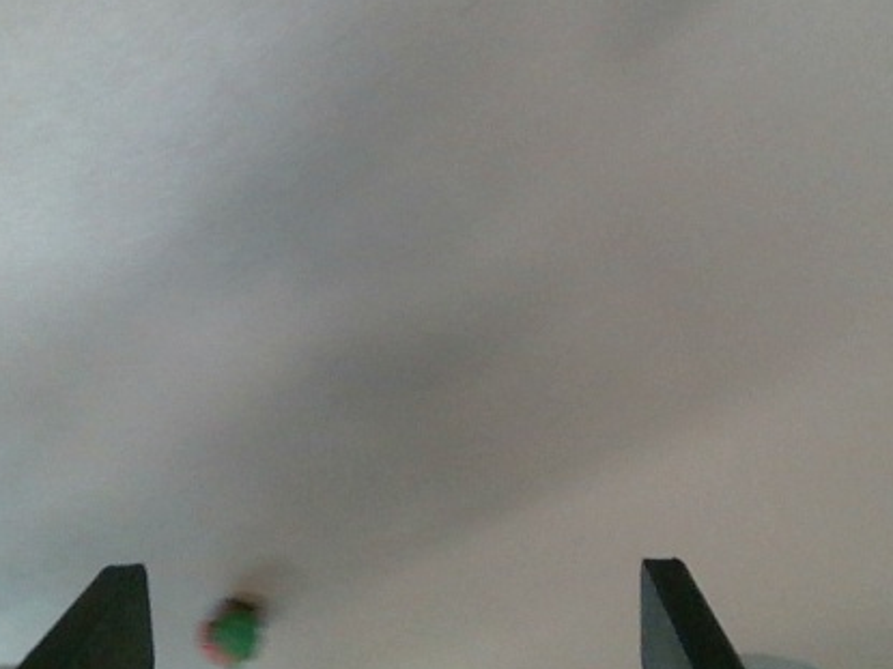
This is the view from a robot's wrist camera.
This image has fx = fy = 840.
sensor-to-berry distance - 437 mm
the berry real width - 30 mm
